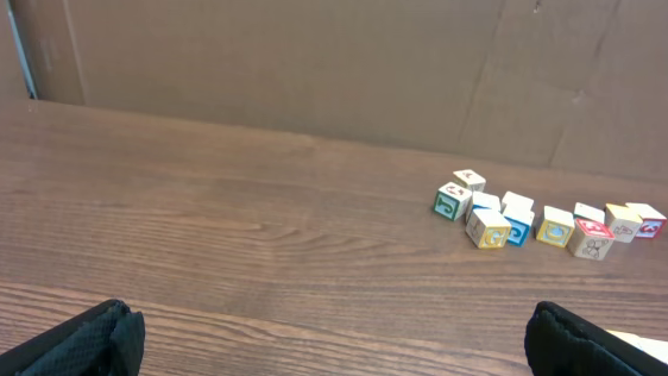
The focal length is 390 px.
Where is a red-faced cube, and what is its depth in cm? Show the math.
Pixel: (654, 220)
Edge pixels: (644, 204), (654, 237)
Span in the image = √((654 - 644)² + (237 - 204)²) = 34 px
True span ≈ 4.0 cm
Depth = focal length × true span / span in the image = 390 × 4.0 / 34 = 45.9 cm
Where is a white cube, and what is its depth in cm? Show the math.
Pixel: (471, 180)
Edge pixels: (455, 171), (484, 187)
Span in the image = √((484 - 455)² + (187 - 171)²) = 33 px
True span ≈ 4.0 cm
Depth = focal length × true span / span in the image = 390 × 4.0 / 33 = 47.3 cm
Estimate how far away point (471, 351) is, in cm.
29.3
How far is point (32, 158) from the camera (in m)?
0.479
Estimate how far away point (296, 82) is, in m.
0.604
